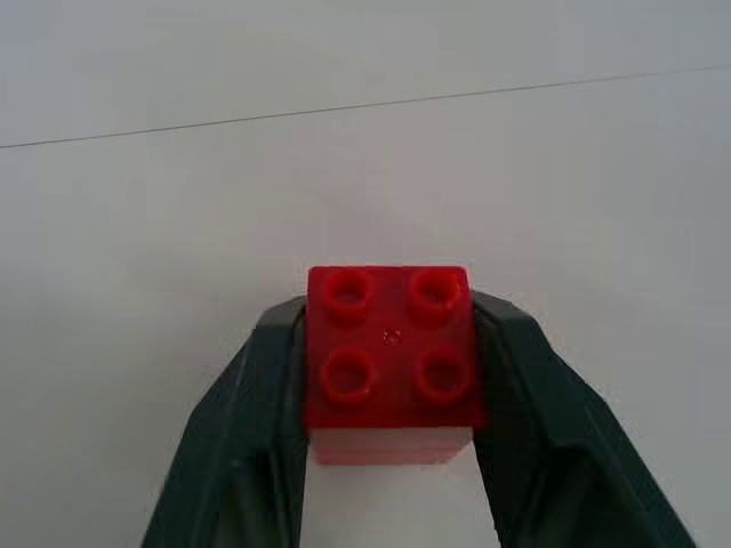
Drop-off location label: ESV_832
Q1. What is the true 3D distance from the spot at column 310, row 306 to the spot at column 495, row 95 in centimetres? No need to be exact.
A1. 16 centimeters.

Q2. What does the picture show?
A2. A red toy brick with four studs is held between two dark gripper fingers above a pale surface with a thin dark line across it.

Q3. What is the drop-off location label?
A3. The drop-off location label is ESV_832.

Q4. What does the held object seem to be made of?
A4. Shiny plastic

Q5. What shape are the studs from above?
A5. Round, with hollow centres

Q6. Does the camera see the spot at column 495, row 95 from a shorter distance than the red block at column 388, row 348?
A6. No.

